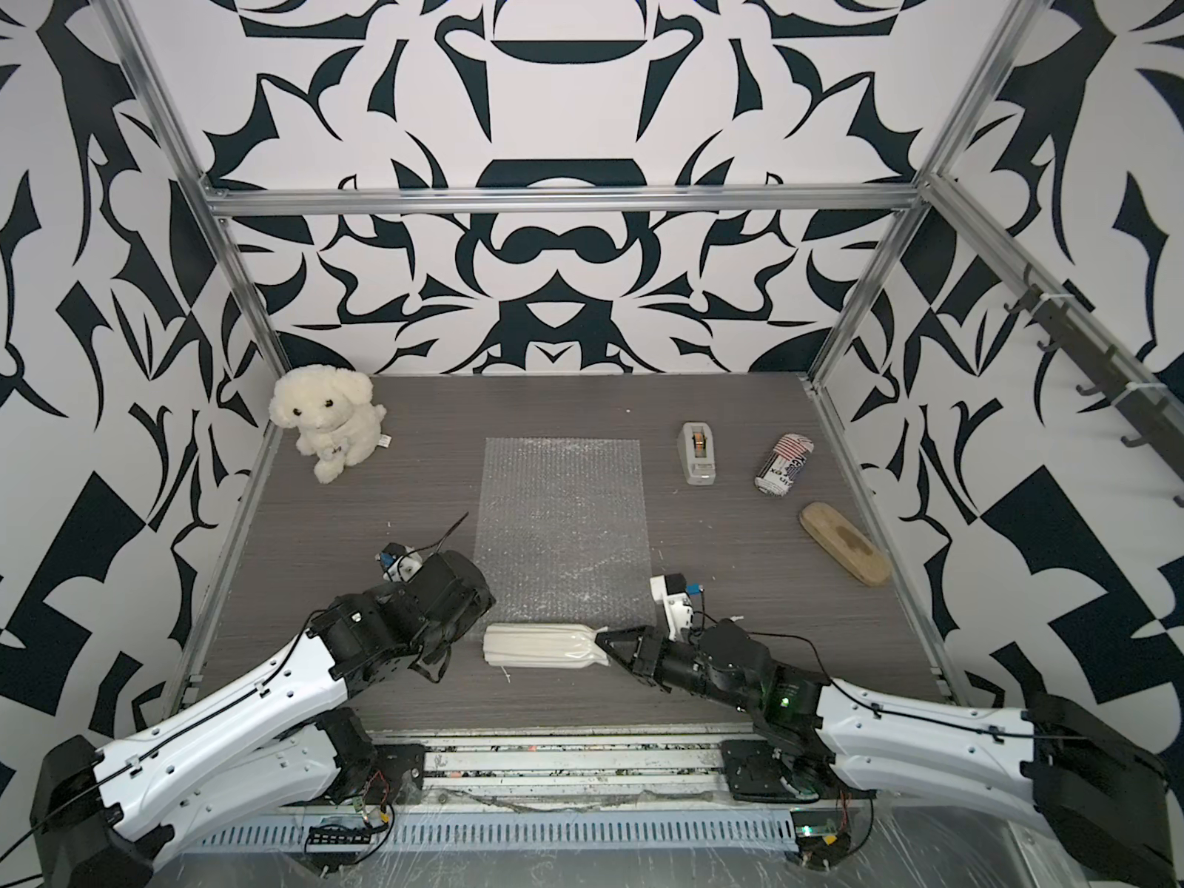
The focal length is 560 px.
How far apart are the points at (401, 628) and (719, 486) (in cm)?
68.4
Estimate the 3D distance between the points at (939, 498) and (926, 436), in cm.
10.4
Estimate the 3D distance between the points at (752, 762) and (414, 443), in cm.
76.9
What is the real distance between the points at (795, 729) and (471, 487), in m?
0.635
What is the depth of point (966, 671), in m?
0.873
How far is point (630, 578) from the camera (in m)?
0.933
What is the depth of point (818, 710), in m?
0.599
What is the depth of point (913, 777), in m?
0.565
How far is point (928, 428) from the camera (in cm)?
94.6
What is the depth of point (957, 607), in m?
0.910
